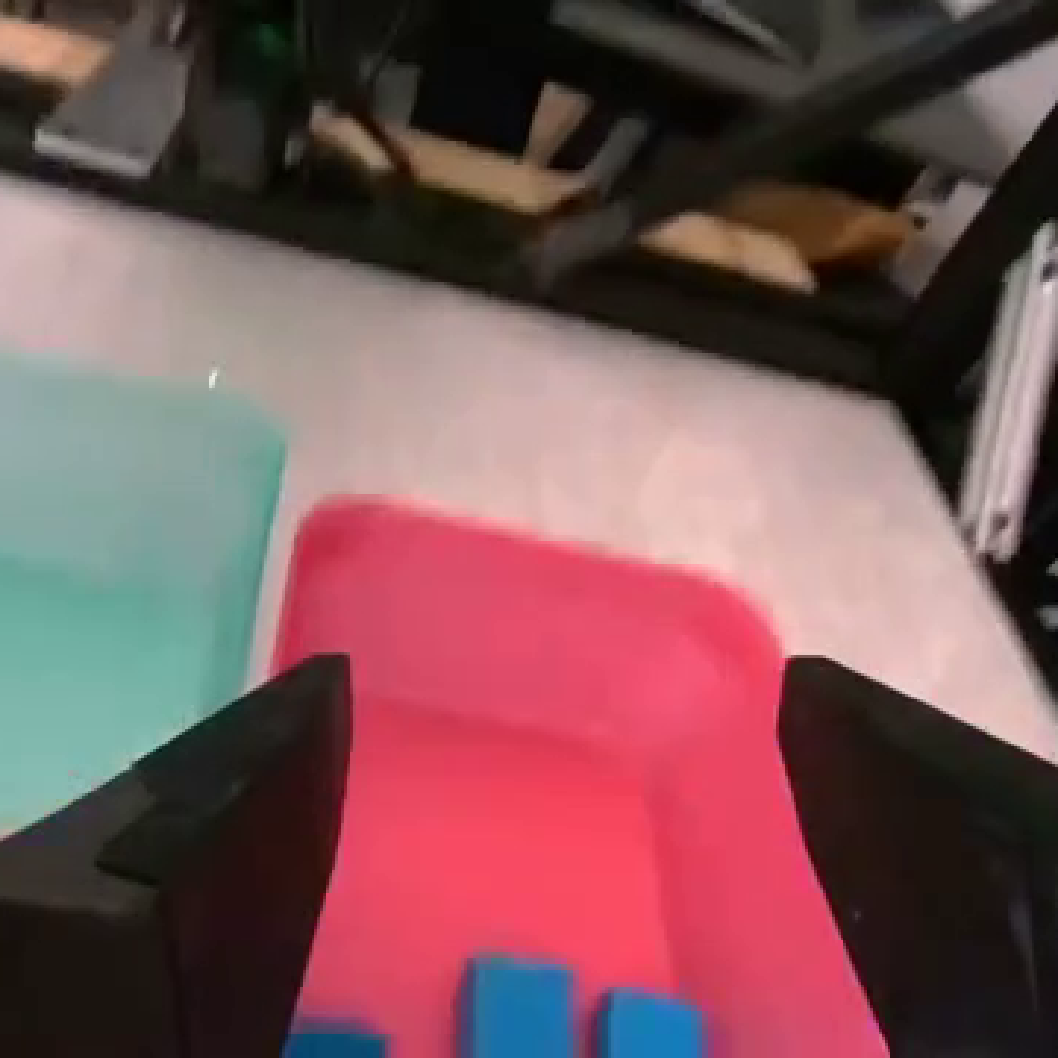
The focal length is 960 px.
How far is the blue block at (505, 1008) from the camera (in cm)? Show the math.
Physical span ≈ 2.5 cm
Edges: (462, 1008), (571, 1008)
Span in pixels = 571 − 462 = 109 px
Depth = focal length × physical span ÷ span in pixels = 960 × 2.5 ÷ 109 = 22.0 cm
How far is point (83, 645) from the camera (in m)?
0.260
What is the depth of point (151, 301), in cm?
37.6
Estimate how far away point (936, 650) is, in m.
0.367
